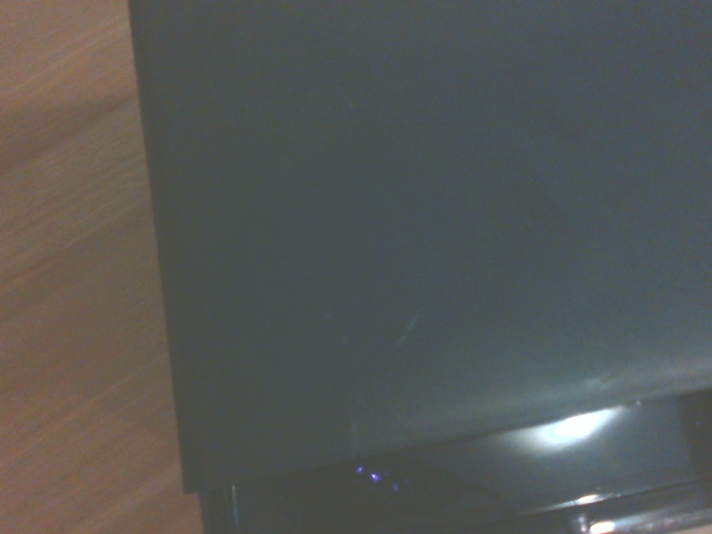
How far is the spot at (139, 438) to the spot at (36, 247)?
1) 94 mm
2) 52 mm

1) 94 mm

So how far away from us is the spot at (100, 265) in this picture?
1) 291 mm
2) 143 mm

1) 291 mm

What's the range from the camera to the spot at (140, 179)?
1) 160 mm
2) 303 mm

2) 303 mm

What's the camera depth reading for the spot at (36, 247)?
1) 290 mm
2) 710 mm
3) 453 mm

1) 290 mm

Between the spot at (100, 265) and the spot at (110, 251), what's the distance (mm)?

7 mm

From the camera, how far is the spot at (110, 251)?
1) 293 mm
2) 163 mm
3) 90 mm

1) 293 mm

